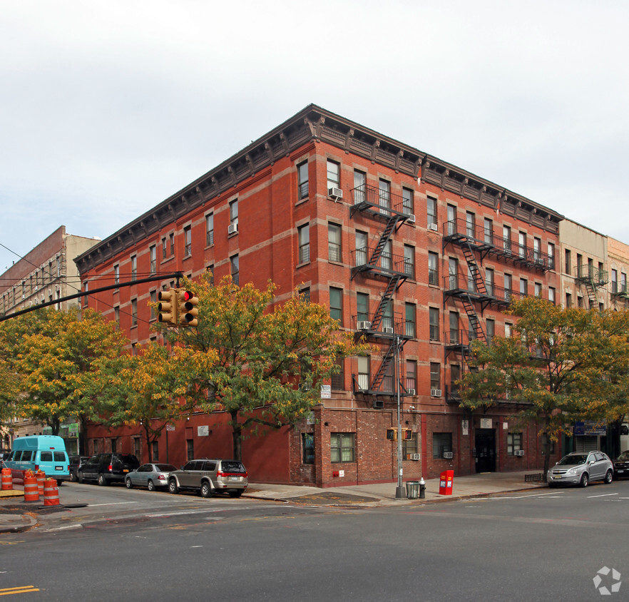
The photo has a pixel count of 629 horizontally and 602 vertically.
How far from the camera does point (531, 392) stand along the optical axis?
33.9 metres

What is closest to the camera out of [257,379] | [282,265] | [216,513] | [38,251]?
[216,513]

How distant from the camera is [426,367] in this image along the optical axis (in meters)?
38.6

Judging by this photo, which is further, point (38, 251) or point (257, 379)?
point (38, 251)

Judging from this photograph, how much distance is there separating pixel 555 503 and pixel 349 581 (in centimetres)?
1591

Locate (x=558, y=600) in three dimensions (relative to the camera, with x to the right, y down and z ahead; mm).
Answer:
(3021, 3720, 8477)

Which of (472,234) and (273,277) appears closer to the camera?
(273,277)

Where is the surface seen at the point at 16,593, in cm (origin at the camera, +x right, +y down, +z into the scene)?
(-414, 405, 947)

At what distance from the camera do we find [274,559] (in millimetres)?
12016

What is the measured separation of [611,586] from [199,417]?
3463 centimetres

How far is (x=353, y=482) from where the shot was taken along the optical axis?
33469 mm

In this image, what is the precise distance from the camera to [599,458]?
34.6 metres

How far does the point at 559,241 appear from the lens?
166 ft

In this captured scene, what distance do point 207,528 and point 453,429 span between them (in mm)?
24804

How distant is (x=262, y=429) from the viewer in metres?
35.9

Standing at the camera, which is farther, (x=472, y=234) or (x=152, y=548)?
(x=472, y=234)

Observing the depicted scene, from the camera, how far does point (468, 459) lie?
40344 mm

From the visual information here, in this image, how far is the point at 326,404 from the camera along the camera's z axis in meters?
33.0

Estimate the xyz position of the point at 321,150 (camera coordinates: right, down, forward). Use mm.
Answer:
(344, -7650, 34656)

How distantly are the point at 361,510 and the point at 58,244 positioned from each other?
49.1m

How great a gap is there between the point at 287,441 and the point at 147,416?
7869 mm

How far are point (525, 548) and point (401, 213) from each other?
86.0 feet

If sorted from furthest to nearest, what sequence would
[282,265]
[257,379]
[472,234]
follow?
[472,234], [282,265], [257,379]
